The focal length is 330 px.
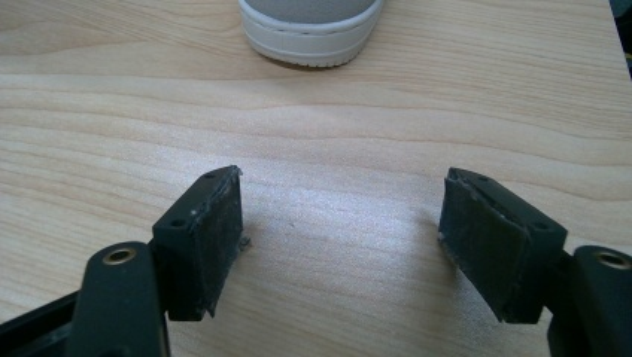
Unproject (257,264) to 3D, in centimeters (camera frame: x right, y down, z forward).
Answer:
(-1.8, 2.7, 10.1)

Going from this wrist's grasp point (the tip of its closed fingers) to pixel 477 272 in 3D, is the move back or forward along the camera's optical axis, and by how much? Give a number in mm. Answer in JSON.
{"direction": "back", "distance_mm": 37}

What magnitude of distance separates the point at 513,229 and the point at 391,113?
76mm

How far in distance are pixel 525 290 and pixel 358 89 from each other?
0.10m

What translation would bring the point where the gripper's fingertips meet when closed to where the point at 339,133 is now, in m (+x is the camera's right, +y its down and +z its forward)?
(0.000, -0.024, 0.013)

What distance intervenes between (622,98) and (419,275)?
0.12m

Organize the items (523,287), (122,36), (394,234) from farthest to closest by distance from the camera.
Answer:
(122,36) → (394,234) → (523,287)

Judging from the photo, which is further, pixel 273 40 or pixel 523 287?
pixel 273 40

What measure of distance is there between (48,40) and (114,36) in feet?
0.10

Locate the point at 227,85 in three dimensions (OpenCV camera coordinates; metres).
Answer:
(-0.037, -0.039, 0.137)

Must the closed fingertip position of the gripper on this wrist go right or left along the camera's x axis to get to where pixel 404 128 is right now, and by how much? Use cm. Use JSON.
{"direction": "right", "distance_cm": 2.6}

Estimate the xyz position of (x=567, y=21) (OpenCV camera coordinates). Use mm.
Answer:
(124, -77, 159)

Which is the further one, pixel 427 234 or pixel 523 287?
pixel 427 234

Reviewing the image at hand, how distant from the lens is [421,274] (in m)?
0.10

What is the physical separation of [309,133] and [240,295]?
6.3 centimetres

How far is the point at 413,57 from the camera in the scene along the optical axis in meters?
0.15

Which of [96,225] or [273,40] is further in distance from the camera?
[273,40]

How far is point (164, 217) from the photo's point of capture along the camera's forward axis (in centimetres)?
6.4

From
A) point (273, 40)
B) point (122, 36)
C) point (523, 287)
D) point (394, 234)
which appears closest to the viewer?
point (523, 287)

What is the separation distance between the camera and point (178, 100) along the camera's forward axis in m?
0.13

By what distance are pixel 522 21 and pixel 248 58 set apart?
0.14 m

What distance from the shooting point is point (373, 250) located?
0.10 meters

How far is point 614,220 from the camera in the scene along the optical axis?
10.9 centimetres

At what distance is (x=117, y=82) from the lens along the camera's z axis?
137mm

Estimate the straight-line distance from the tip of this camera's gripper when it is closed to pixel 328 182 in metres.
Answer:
0.007

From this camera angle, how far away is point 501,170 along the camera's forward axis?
11.8 centimetres

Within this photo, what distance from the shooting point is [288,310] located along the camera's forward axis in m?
0.10
